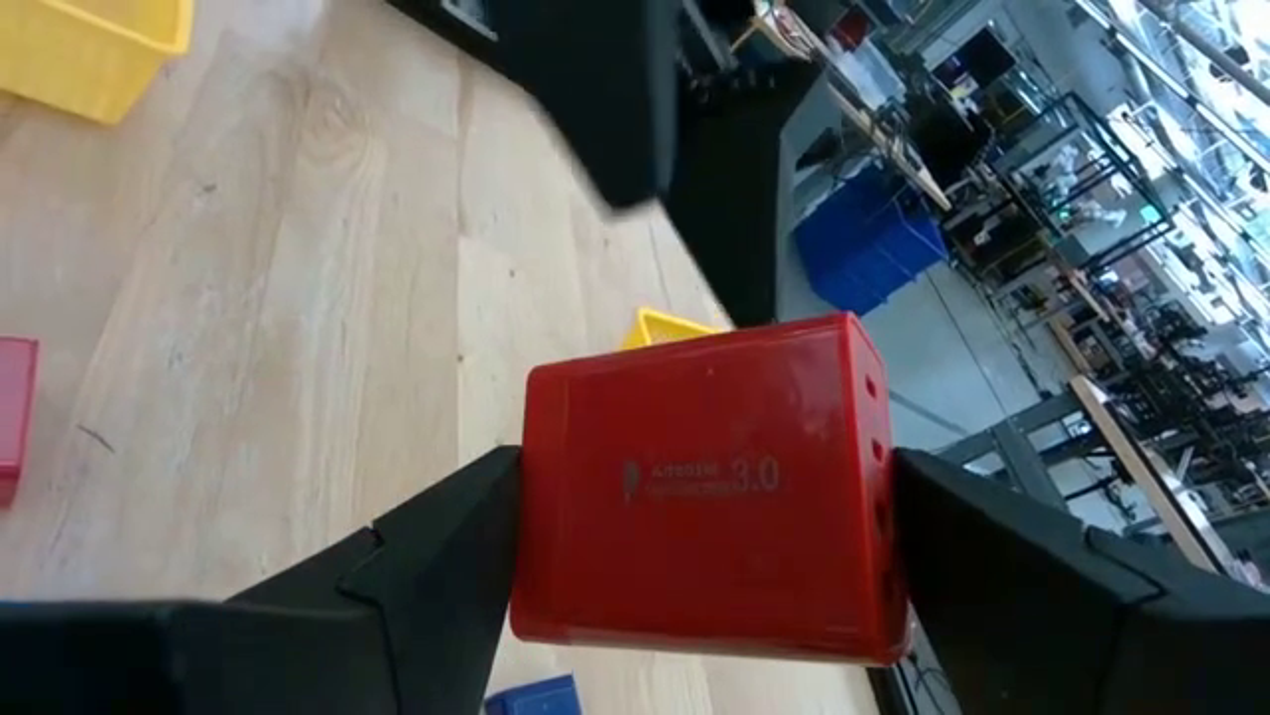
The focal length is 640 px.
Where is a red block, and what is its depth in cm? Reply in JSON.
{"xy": [707, 529], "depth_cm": 8.7}
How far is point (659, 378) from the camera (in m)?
0.10
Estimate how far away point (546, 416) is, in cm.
10.2
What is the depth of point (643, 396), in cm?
9.6
